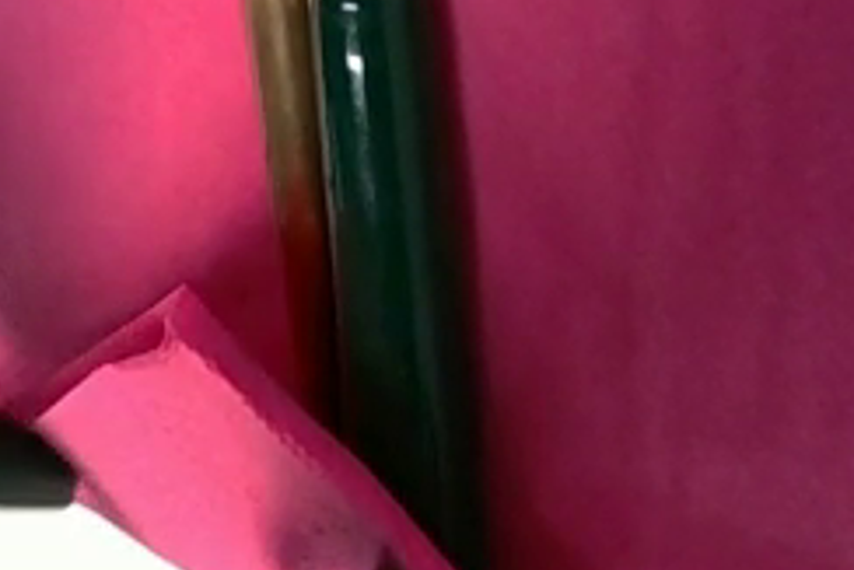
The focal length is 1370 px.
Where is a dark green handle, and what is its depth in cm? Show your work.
Position in the image: (397, 246)
Edge pixels: (335, 269), (460, 260)
Size in pixels = √((460 - 335)² + (269 - 260)²) = 125 px
True size ≈ 1.2 cm
Distance = focal length · true size / size in pixels = 1370 · 1.2 / 125 = 13.2 cm
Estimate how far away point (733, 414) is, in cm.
12.0
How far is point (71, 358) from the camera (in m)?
0.184
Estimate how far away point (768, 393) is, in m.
0.116
